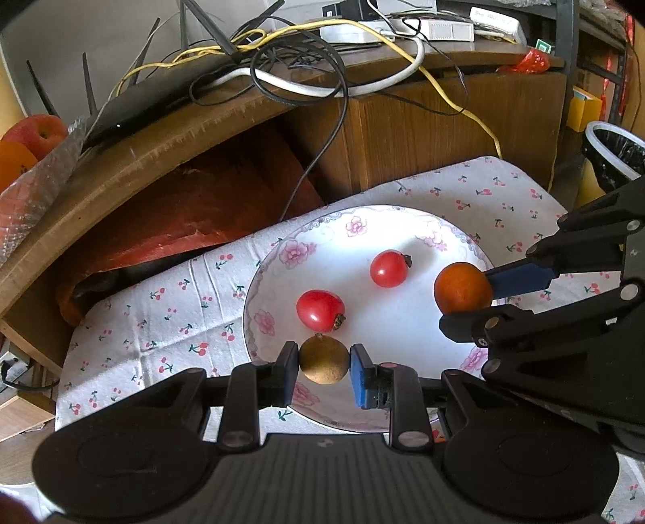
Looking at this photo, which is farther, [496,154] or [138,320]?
[496,154]

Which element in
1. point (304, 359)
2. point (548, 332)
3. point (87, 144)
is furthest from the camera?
point (87, 144)

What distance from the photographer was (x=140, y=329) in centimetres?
25.0

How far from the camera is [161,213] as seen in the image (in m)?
0.279

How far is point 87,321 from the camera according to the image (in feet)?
0.864

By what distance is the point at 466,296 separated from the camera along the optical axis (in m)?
0.144

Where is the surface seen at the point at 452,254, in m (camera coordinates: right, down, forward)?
(0.101, -0.019, 0.221)

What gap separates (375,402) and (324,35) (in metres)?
0.528

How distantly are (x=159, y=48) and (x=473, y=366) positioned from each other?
1.969 ft

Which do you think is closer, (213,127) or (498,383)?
(498,383)

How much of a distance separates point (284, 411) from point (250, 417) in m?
0.134

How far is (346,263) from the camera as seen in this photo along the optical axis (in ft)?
0.818

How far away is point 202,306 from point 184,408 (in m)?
0.203

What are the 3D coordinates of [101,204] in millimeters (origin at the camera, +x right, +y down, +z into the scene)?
(-155, -52, 161)

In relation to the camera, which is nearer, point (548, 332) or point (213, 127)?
point (548, 332)

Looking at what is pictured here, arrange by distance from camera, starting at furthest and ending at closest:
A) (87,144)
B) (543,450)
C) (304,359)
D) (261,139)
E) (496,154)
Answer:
1. (261,139)
2. (496,154)
3. (87,144)
4. (304,359)
5. (543,450)

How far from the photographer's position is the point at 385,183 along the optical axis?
0.299 meters

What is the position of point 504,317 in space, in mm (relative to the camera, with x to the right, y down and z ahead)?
(75, 16, 108)

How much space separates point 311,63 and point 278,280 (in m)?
0.217

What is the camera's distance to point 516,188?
27.4 cm

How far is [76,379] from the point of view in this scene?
0.705 ft

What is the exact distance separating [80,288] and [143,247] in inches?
3.64

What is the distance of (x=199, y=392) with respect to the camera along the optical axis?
8.4 centimetres
